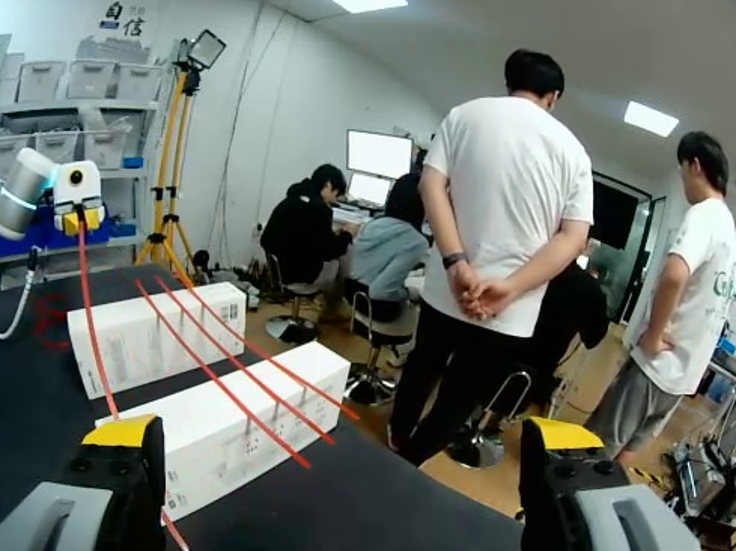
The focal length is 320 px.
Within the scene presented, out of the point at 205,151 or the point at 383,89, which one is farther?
the point at 383,89

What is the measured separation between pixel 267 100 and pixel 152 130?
1.237m

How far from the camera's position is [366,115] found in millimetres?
3664

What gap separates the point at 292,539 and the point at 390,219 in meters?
1.268

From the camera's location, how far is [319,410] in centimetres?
34.2

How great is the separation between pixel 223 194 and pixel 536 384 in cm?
273.7

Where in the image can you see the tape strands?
(228,348)

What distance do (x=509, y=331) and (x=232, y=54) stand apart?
2.897m

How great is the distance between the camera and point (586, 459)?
2.60 inches

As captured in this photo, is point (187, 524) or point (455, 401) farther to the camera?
point (455, 401)

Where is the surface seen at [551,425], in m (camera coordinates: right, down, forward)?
(0.066, 0.052, 0.090)

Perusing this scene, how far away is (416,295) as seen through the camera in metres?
1.430

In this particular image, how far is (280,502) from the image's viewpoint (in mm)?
261

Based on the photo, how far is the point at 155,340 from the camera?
0.355 meters

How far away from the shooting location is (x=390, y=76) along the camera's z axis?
3719 mm

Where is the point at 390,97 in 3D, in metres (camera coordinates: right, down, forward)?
(0.348, -2.453, 3.876)

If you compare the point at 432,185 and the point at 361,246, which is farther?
the point at 361,246

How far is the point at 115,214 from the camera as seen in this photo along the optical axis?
1757mm
